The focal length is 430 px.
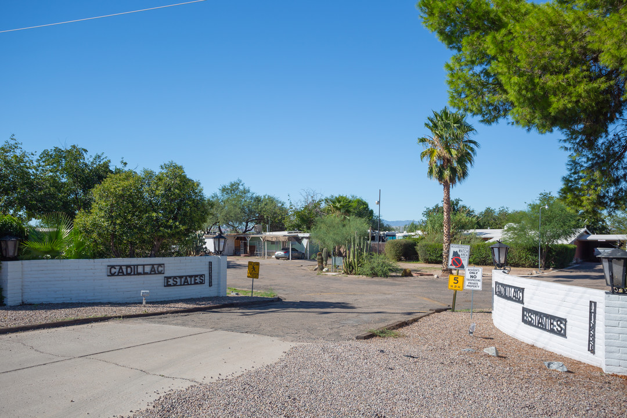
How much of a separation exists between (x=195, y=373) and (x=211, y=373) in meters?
0.21

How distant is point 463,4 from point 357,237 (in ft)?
66.7

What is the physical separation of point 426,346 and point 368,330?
1.78 m

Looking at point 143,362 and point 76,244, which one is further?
point 76,244

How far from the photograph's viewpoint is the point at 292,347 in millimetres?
7410

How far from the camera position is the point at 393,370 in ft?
19.9

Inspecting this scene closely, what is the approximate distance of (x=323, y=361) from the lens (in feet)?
21.0

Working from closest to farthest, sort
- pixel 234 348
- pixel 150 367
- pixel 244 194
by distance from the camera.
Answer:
pixel 150 367
pixel 234 348
pixel 244 194

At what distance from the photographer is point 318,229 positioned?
3325 centimetres

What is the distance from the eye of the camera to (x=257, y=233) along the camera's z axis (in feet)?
170

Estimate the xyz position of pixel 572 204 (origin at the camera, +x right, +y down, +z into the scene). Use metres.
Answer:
(6.17, -0.12, 10.13)

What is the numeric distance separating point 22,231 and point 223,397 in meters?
9.49

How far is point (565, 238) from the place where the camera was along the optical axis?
110 ft

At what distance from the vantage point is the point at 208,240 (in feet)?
170

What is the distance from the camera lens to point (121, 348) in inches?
285

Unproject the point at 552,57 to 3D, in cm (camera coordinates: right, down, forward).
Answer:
(470, -299, 838)

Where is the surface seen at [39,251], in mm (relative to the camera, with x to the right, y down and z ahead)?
(-7319, 1125, 11383)

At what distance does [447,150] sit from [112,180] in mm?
20260

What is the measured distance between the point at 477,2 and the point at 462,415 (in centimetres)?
883

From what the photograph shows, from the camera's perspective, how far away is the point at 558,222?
31.7m

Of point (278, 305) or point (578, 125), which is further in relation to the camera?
point (278, 305)

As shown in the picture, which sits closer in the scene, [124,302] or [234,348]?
[234,348]

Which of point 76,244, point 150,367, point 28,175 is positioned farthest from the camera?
point 28,175
